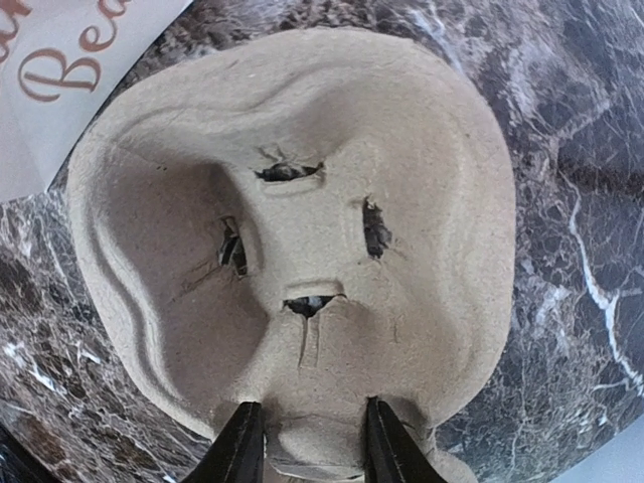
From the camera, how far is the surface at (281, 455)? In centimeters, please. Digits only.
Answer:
8.1
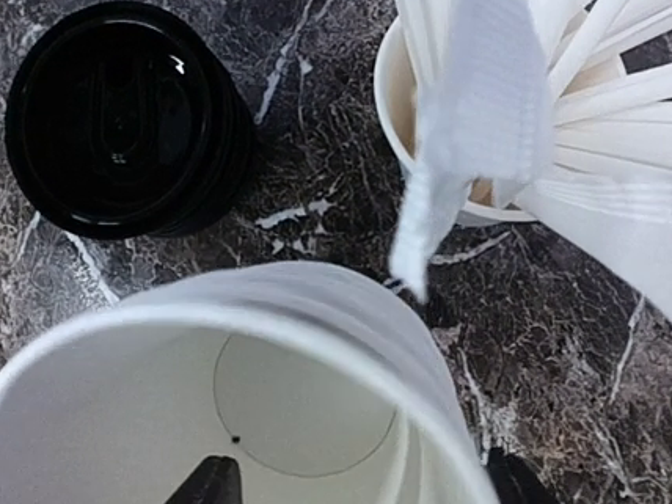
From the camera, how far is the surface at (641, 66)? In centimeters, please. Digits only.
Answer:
26.7
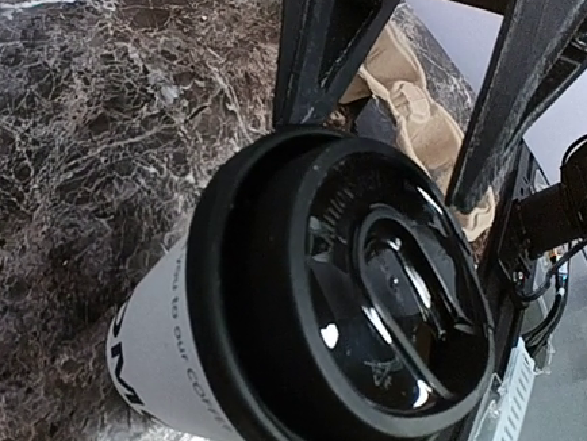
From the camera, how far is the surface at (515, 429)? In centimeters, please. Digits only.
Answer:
34.2
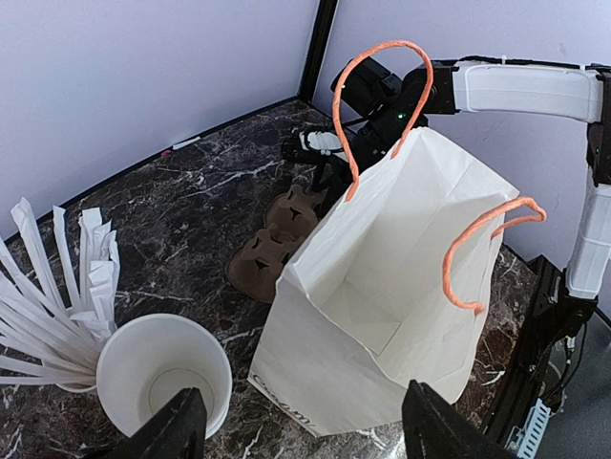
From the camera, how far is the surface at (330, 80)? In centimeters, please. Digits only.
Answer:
78.7
